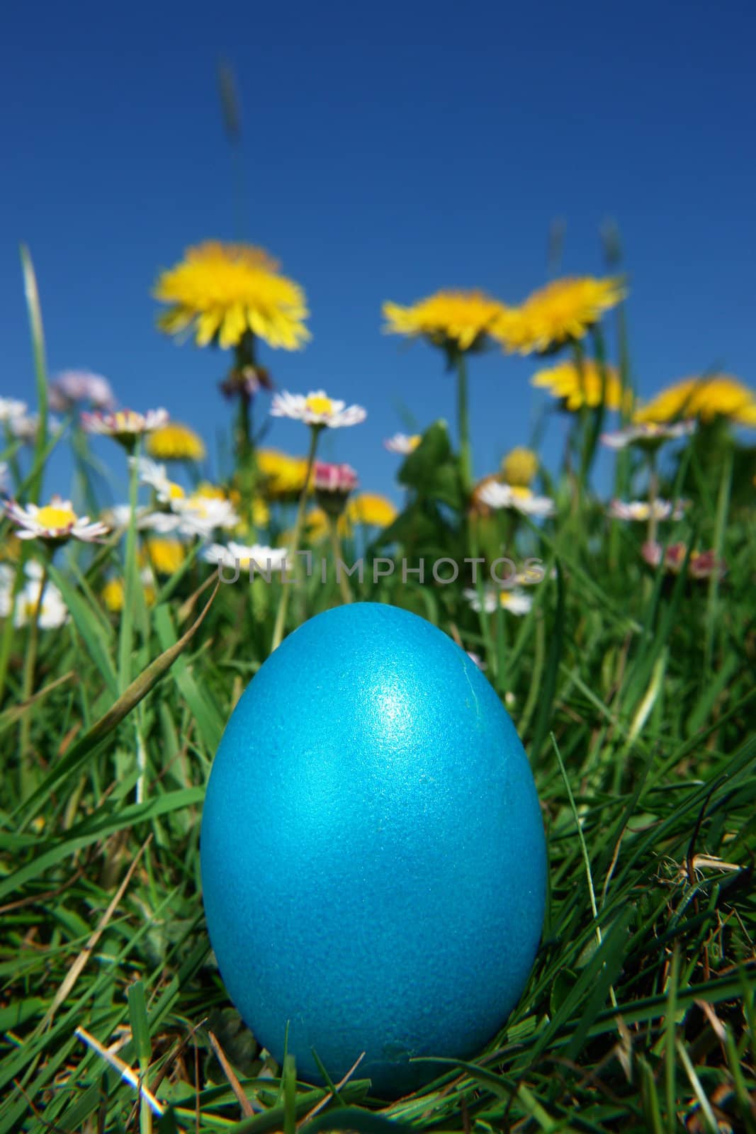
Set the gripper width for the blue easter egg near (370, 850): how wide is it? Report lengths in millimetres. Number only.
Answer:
40
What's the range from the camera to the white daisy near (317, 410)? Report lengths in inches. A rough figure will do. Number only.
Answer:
7
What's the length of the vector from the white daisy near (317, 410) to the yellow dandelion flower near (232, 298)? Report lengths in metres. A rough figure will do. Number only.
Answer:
0.13
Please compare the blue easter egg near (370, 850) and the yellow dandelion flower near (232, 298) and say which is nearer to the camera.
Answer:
blue easter egg
